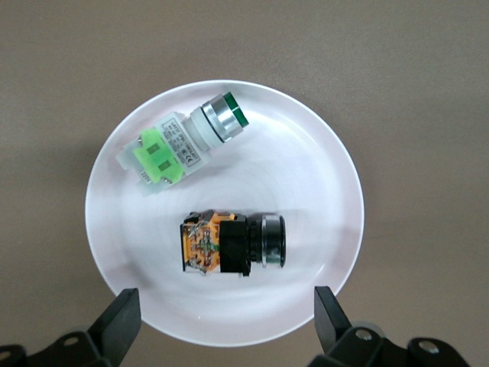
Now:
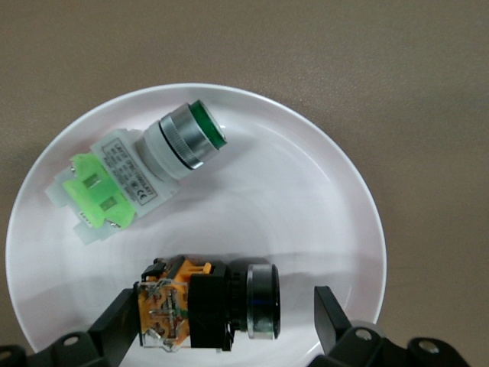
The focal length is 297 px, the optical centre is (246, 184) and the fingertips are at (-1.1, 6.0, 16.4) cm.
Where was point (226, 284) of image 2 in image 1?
[246, 228]
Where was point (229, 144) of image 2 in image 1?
[250, 124]
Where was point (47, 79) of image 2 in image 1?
[114, 74]
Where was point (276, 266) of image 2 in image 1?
[283, 217]
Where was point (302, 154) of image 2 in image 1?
[304, 134]
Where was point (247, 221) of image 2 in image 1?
[261, 184]
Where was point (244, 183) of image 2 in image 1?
[260, 155]
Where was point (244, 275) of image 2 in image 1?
[260, 223]
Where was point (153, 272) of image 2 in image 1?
[192, 219]
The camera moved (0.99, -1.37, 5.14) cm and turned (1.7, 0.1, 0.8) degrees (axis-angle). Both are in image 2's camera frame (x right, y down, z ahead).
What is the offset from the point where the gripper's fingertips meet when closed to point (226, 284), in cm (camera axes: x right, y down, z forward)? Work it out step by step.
Same point in image 1: (246, 228)
Lens distortion: small
Without the rotation = (246, 228) rotated by (-1.7, -0.1, -0.8) degrees = (246, 237)
Disparity in y = 237 - 284 = -47 px
Pixels from centre = 237 - 184 = 53 px
Depth = (focal length * move down - pixels from centre * move ahead) / disparity = (297 * (-1.37) - 53 * 5.14) / (-47) = (-406.89 - 272.42) / (-47) = -679.31 / (-47) = 14.5 cm
Right of the camera = (x - centre x) * depth / focal length = (226 - 246) * 14.5 / 297 = -1.0 cm
Down from the camera = (y - centre y) * depth / focal length = (284 - 184) * 14.5 / 297 = 4.9 cm
From the fingertips = (right, down, depth) - fingertips = (-1.0, 4.9, 14.5) - (-1.1, 6.0, 16.4) = (0.1, -1.1, -1.9) cm
Would closing now pinch that exact spot? maybe
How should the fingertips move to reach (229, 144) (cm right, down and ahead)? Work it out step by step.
Same point in image 1: (250, 124)
Lens distortion: small
Without the rotation = (250, 124) rotated by (-1.7, -0.1, -0.8) degrees = (249, 133)
Disparity in x = 249 - 229 = 20 px
Pixels from centre = 249 - 246 = 3 px
Depth = (focal length * move right - pixels from centre * move ahead) / disparity = (297 * 0.99 - 3 * 5.14) / 20 = (294.03 - 15.42) / 20 = 278.61 / 20 = 13.9 cm
Right of the camera = (x - centre x) * depth / focal length = (229 - 246) * 13.9 / 297 = -0.8 cm
Down from the camera = (y - centre y) * depth / focal length = (144 - 184) * 13.9 / 297 = -1.9 cm
From the fingertips = (right, down, depth) - fingertips = (-0.8, -1.9, 13.9) - (-1.1, 6.0, 16.4) = (0.3, -7.9, -2.5) cm
Would closing now pinch that exact spot? no
